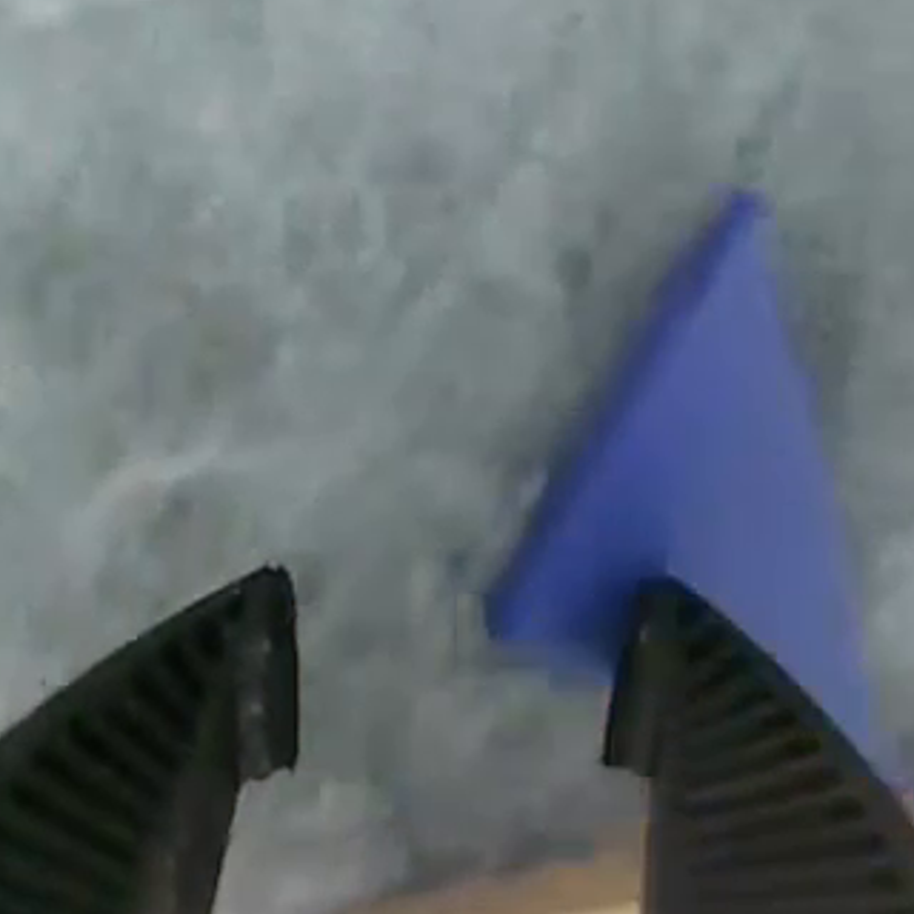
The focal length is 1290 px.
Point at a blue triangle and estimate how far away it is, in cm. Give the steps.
Position in the image: (709, 455)
Edges: (519, 546), (833, 483)
Span in the image = sqrt((833 - 519)^2 + (546 - 483)^2) = 320 px
Actual span ≈ 3.5 cm
Distance = focal length * actual span / span in the image = 1290 * 3.5 / 320 = 14.1 cm
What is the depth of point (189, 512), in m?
0.14
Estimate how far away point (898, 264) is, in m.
0.14
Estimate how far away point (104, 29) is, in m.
0.13
